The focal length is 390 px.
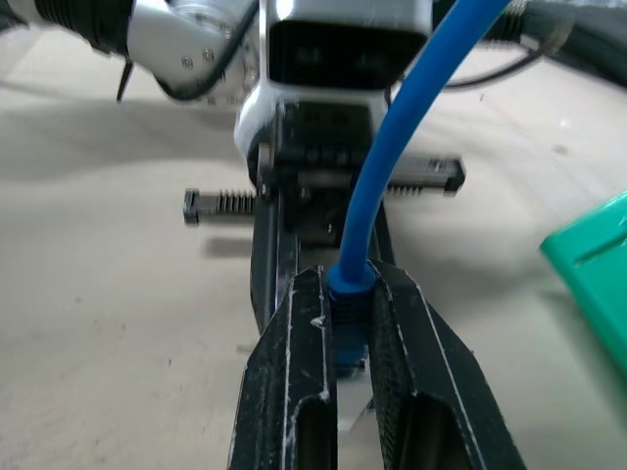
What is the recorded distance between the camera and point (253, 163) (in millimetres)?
133

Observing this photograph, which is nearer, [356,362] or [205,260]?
[356,362]

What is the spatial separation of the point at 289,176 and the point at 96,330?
0.079m

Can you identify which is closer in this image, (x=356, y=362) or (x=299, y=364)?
(x=299, y=364)

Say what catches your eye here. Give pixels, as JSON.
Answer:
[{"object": "blue cable", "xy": [376, 168]}]

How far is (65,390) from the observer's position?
0.357 feet

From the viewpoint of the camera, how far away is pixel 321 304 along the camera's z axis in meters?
0.073

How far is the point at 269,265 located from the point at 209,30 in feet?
0.386

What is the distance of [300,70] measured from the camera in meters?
0.108

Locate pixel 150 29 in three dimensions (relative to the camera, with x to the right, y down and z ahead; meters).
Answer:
(-0.070, -0.091, 0.169)

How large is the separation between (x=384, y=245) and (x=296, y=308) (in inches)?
2.68

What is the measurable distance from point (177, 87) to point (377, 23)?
0.126 metres

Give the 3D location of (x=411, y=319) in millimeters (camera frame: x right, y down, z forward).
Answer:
(18, 15, 68)

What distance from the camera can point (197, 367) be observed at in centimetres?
11.5

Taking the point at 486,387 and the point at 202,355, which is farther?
the point at 202,355

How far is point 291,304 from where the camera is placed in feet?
0.239

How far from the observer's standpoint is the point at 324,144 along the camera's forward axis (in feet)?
0.391

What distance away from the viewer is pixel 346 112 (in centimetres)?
12.3
